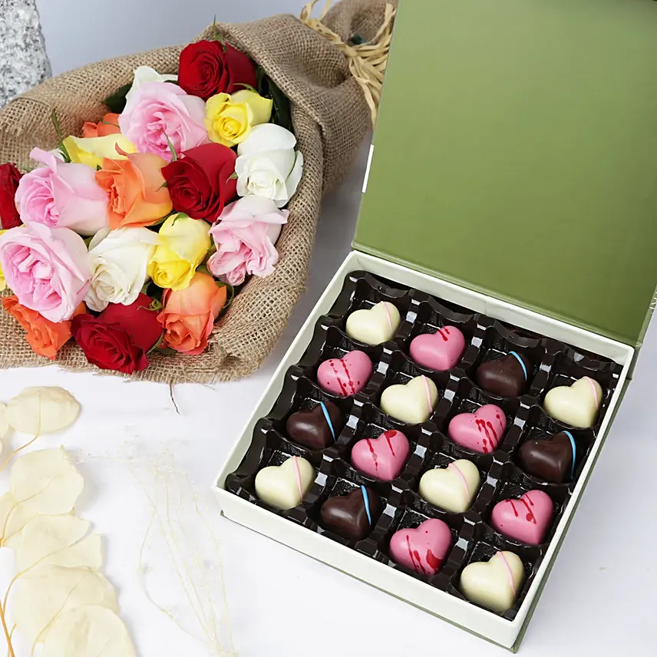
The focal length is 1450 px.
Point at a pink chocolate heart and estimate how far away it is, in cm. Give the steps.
Pixel: (479, 429)
Edges: (449, 436), (506, 422)
Size in pixels = √((506 − 449)² + (436 − 422)²) = 59 px
True size ≈ 3.0 cm
Distance = focal length × true size ÷ size in pixels = 1450 × 3.0 ÷ 59 = 73.7 cm
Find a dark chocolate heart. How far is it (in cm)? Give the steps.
Pixel: (351, 513)
Edges: (321, 523), (378, 503)
Size in pixels = √((378 − 321)² + (523 − 503)²) = 60 px
True size ≈ 3.0 cm
Distance = focal length × true size ÷ size in pixels = 1450 × 3.0 ÷ 60 = 72.5 cm
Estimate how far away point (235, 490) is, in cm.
71.9
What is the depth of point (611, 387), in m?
0.750
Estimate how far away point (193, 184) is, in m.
0.775
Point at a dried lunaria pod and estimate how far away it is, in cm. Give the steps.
Pixel: (57, 596)
Edges: (13, 611), (107, 580)
Size in pixels = √((107 − 13)² + (611 − 580)²) = 99 px
True size ≈ 4.9 cm
Distance = focal length × true size ÷ size in pixels = 1450 × 4.9 ÷ 99 = 71.8 cm
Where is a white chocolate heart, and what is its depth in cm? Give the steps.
Pixel: (493, 581)
Edges: (463, 594), (524, 569)
Size in pixels = √((524 − 463)² + (594 − 569)²) = 66 px
True size ≈ 3.1 cm
Distance = focal length × true size ÷ size in pixels = 1450 × 3.1 ÷ 66 = 68.1 cm
